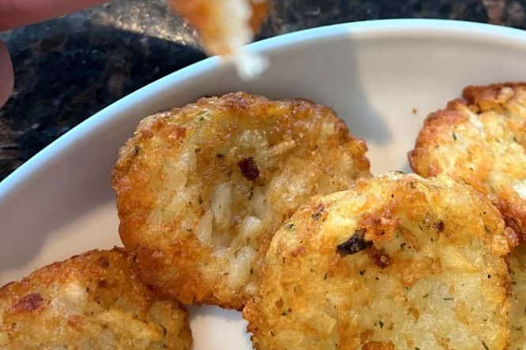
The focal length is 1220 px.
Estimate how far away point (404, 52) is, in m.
0.255
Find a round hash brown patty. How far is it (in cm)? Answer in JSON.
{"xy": [226, 188], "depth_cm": 24.4}
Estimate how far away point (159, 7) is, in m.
0.275
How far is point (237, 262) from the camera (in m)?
0.239
